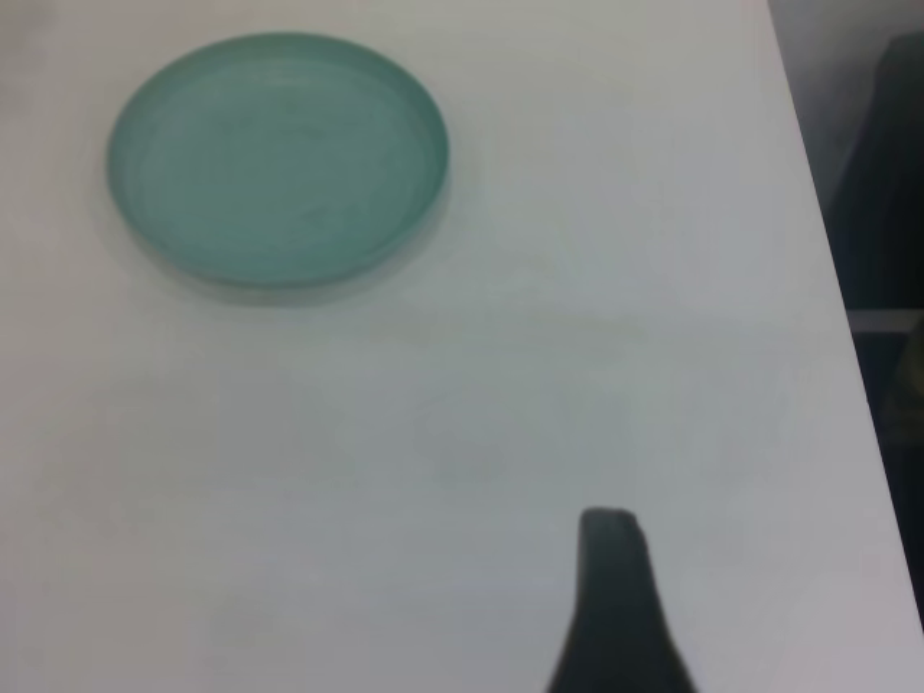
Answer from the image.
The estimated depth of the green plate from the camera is 561 mm.
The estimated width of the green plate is 208 mm.
